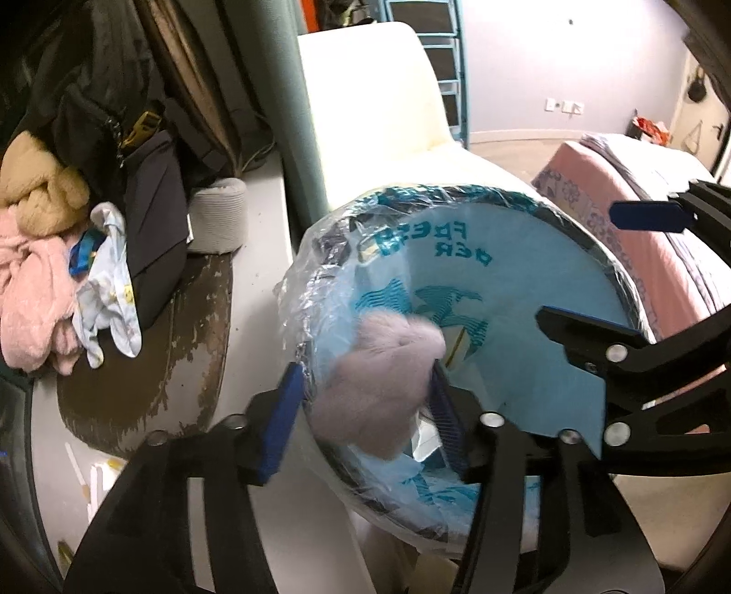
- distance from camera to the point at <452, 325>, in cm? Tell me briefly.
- The point at <452, 325> is at a depth of 38.2 centimetres.
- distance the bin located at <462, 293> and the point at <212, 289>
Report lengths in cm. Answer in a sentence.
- The real-world distance between the bin located at <462, 293> and the point at <212, 289> is approximately 28.4 centimetres.
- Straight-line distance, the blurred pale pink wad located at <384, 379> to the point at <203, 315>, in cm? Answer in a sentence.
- distance from the blurred pale pink wad located at <384, 379> to the point at <203, 315> is roughly 22.6 centimetres
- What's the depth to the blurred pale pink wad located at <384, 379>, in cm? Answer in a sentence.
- The camera sees the blurred pale pink wad located at <384, 379> at a depth of 11.7 centimetres.
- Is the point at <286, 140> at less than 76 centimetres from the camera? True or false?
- true
